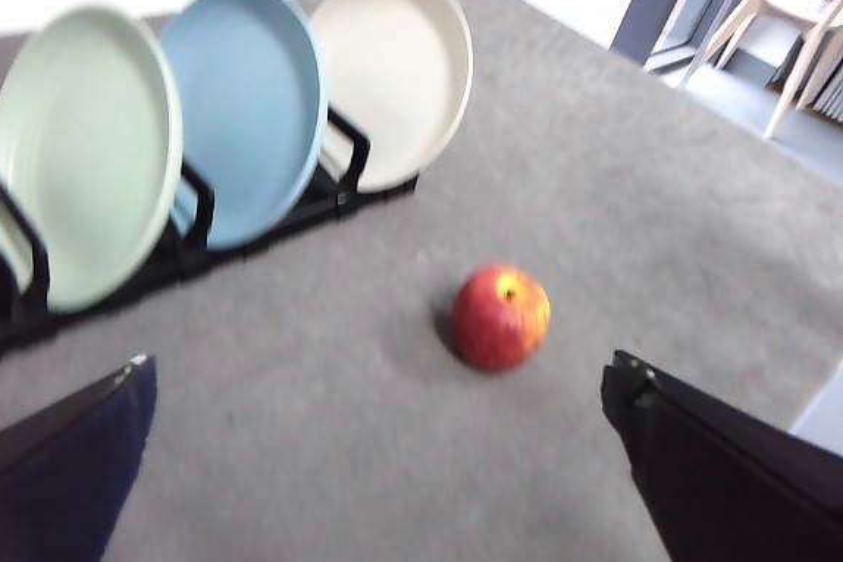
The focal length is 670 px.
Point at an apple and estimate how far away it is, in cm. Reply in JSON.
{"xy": [501, 305], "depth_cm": 48.1}
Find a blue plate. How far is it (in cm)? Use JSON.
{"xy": [241, 49], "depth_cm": 52.4}
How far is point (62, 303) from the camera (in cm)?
44.0
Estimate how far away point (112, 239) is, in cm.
44.1
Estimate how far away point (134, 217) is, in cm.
42.9
